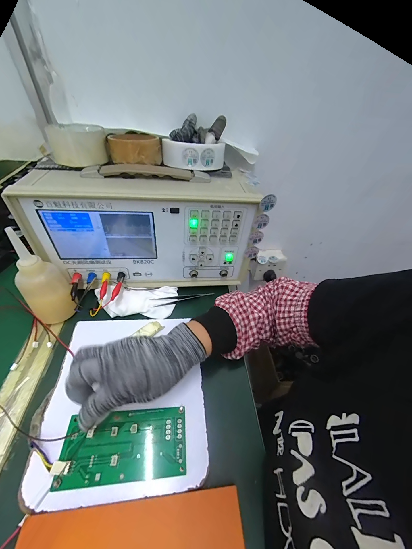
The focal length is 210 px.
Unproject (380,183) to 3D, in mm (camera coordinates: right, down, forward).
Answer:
(351, -182, 427)

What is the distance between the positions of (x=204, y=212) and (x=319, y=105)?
0.177 meters

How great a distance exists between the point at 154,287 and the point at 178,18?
1.266 ft

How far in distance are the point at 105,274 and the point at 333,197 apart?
0.510 m

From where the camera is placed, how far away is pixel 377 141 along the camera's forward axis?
1.034 ft

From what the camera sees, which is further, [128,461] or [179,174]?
[179,174]

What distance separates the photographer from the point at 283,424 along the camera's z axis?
9.55 inches

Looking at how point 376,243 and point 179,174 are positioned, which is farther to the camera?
point 376,243

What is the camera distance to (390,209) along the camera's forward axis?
0.491 m

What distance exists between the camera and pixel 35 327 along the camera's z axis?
1.114ft

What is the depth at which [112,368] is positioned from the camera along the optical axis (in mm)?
218

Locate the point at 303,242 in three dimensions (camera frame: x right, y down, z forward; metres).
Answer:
(0.296, -0.096, 0.642)

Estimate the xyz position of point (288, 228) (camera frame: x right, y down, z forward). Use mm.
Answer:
(237, -132, 611)

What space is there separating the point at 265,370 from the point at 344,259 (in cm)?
60.8

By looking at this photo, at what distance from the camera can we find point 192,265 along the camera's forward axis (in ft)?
1.302

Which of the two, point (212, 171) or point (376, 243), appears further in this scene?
point (376, 243)

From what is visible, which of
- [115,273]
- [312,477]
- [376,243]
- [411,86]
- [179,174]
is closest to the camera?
[312,477]

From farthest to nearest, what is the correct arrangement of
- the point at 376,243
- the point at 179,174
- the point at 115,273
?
the point at 376,243 → the point at 115,273 → the point at 179,174

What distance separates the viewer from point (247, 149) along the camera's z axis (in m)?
0.445

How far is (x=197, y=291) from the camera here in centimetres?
42.2

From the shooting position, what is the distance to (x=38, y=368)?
1.006 ft

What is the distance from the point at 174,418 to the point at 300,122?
409mm

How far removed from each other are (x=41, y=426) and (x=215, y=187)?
38.6cm
